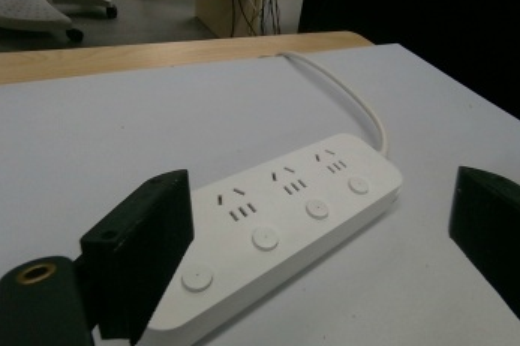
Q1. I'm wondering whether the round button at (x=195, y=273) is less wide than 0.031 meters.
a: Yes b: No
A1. a

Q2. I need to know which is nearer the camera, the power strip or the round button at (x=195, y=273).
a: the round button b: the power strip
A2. a

